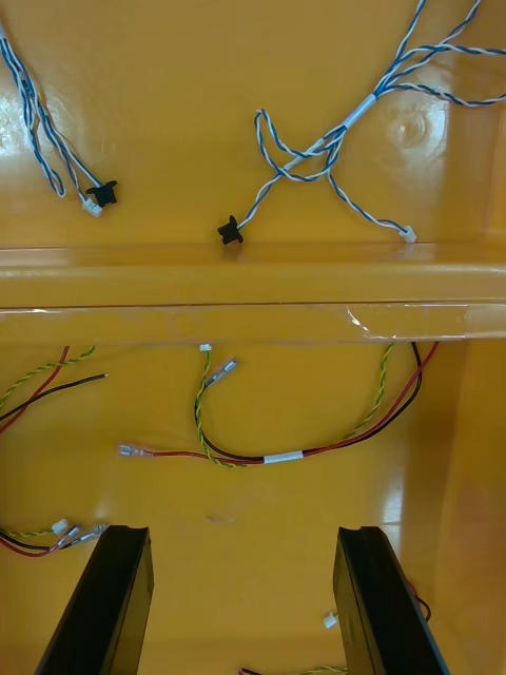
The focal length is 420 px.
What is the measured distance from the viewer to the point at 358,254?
0.613 feet

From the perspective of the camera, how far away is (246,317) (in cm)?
16.1

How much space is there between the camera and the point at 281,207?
21.2 cm

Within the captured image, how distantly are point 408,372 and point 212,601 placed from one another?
19.8cm

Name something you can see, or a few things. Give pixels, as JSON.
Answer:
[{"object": "red-yellow cable", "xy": [285, 456]}]

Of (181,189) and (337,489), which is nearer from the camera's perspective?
(181,189)

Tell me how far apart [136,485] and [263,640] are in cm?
14.9

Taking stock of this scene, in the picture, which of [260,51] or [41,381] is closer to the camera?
[260,51]

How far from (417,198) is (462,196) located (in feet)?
0.076

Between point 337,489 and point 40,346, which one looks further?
point 337,489

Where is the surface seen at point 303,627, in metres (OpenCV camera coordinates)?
(0.041, 0.200, 0.284)

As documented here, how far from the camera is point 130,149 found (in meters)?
0.202

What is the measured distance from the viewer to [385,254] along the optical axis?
7.29 inches

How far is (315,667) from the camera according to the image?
0.963 feet

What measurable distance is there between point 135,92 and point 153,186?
0.140 feet

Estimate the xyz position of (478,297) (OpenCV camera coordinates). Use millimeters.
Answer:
(92, -15, 162)

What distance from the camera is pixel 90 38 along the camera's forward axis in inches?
7.42

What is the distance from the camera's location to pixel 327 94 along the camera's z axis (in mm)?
198
